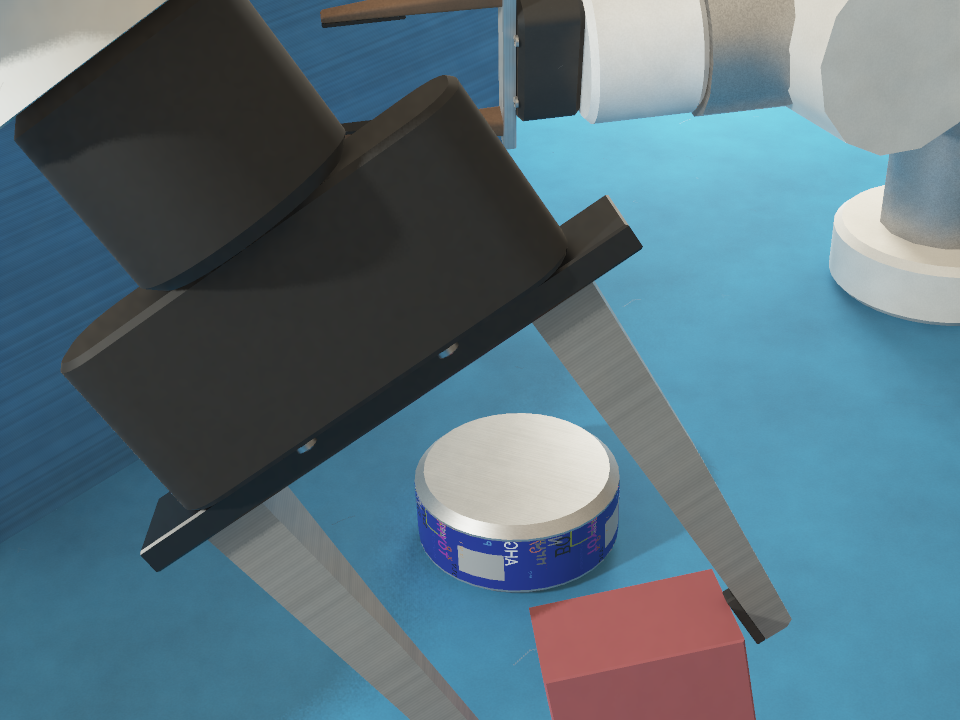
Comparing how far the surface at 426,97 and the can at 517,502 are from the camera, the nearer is the surface at 426,97.
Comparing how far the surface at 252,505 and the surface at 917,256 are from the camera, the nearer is the surface at 252,505.
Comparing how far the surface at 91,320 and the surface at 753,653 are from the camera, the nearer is the surface at 753,653.
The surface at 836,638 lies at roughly 47.7 centimetres from the camera.
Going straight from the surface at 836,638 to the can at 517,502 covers 13.2 centimetres.
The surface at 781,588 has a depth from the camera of 50.2 centimetres.
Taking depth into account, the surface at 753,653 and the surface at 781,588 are 3.9 centimetres apart.
